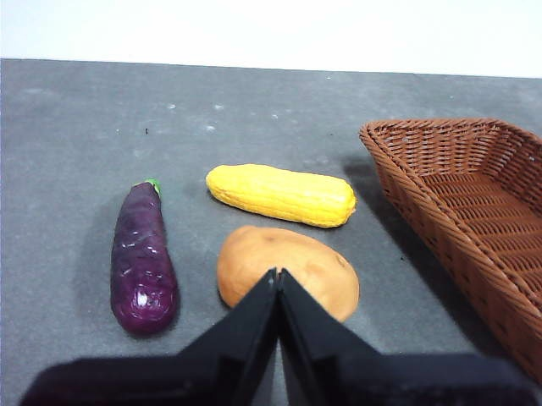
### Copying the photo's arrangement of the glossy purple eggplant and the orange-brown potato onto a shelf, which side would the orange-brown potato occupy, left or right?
Right

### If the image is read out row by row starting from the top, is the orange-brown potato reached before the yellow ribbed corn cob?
No

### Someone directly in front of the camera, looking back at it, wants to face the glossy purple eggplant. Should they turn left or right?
Right

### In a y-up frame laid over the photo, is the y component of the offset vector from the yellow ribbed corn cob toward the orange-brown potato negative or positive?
Negative

